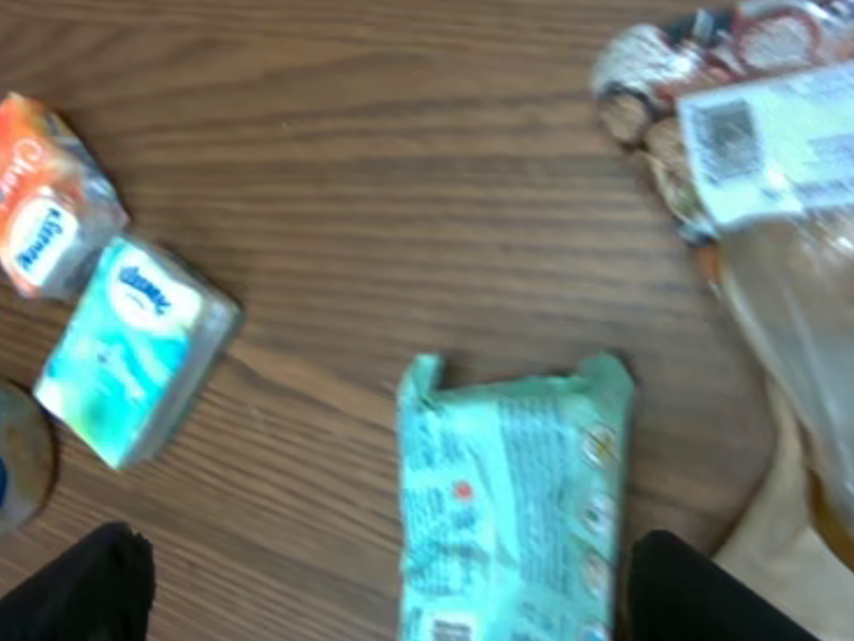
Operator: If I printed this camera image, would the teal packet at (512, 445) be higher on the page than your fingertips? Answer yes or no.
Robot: yes
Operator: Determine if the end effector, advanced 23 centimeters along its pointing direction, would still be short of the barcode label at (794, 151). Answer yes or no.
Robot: no
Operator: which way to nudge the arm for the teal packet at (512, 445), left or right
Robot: right
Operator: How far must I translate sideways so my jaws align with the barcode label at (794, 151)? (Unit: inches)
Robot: right 3.9 inches
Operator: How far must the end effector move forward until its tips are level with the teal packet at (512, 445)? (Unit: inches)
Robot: around 4.3 inches
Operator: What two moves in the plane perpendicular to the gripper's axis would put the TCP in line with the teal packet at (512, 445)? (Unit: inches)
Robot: right 1.2 inches, down 2.4 inches
